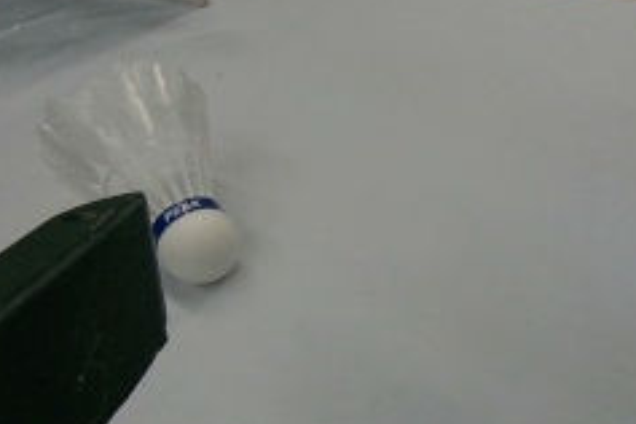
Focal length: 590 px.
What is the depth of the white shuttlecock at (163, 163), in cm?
20.8
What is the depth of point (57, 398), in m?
0.065
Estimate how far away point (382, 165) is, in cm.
25.0
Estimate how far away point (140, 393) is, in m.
0.168
